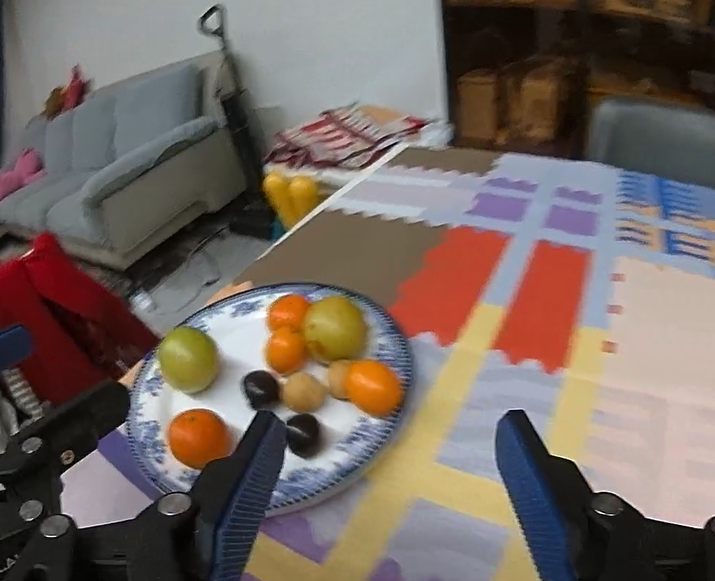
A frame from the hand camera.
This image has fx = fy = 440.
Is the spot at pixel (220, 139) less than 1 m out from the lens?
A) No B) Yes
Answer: A)
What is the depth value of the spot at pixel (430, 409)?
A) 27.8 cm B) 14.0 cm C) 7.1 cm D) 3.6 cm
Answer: A)
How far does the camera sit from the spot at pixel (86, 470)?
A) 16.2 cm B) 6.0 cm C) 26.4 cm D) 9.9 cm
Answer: C)
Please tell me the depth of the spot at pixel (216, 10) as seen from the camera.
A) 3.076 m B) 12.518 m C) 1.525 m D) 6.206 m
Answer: C)
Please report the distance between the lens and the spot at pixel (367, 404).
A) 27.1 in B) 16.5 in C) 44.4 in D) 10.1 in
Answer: D)
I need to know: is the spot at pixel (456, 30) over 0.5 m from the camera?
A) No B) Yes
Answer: B)
